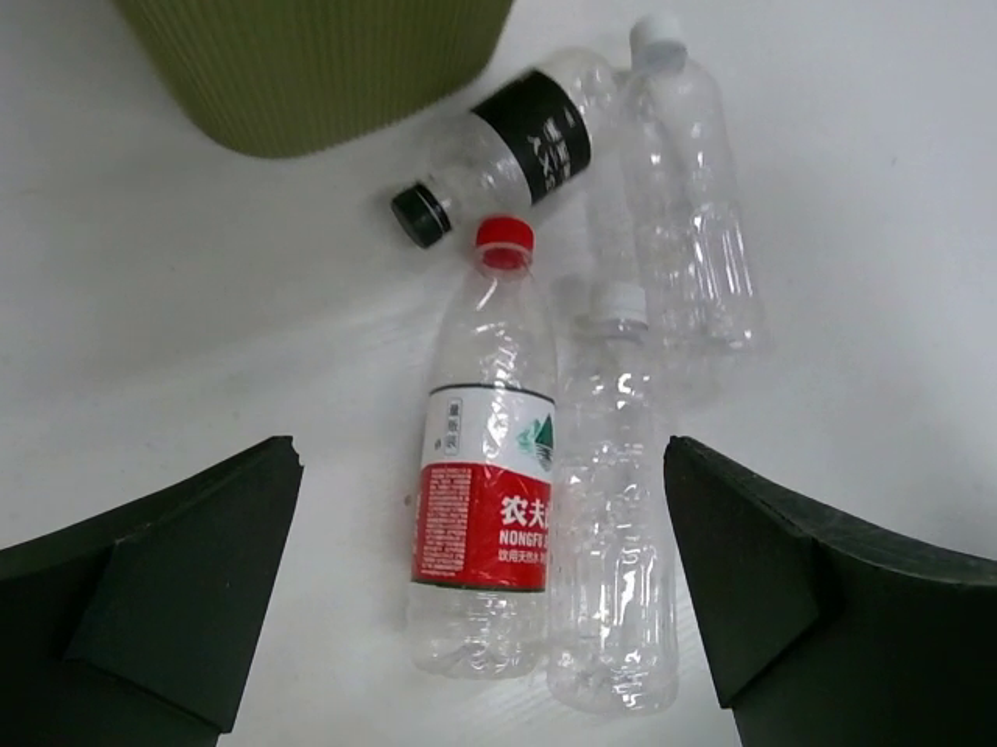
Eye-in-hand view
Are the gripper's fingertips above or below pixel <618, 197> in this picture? below
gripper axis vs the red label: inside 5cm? no
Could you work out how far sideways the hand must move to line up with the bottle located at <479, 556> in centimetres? 0.4cm left
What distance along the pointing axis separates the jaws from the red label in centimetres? 4.1cm
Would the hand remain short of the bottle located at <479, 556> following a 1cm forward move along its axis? yes
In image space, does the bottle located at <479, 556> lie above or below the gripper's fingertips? below
